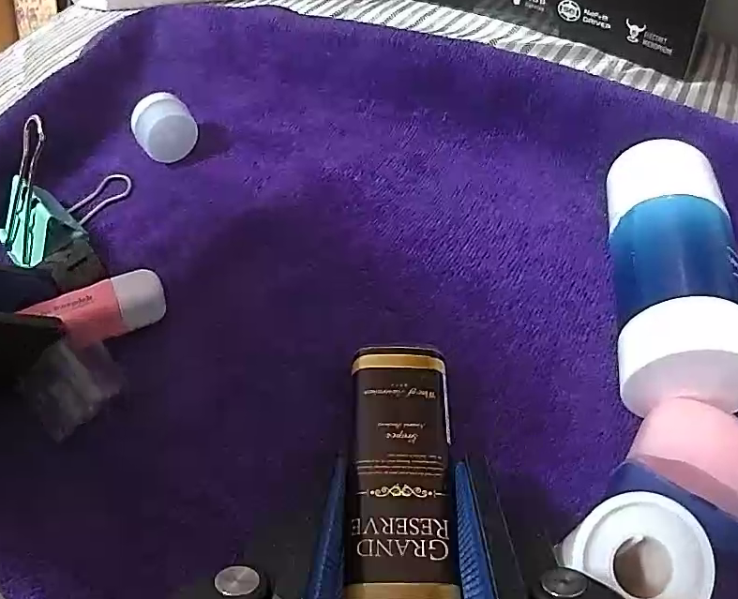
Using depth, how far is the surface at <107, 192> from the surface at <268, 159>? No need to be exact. 65 millimetres
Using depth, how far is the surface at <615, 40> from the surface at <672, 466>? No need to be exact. 227 millimetres
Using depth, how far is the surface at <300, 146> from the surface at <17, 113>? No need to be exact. 125 millimetres
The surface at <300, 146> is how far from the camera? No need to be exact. 209 millimetres
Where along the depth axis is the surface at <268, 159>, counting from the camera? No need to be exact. 206 millimetres
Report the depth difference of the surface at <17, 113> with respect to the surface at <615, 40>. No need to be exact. -48 millimetres
